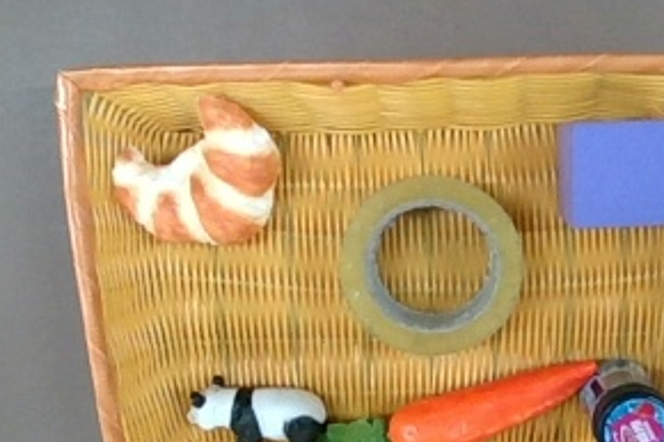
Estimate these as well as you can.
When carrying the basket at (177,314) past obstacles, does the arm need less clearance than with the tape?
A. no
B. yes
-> A. no
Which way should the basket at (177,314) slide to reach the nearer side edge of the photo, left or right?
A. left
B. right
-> A. left
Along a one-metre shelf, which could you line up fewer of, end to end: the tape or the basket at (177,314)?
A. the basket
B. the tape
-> A. the basket
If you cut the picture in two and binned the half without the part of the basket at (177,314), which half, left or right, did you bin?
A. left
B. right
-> B. right
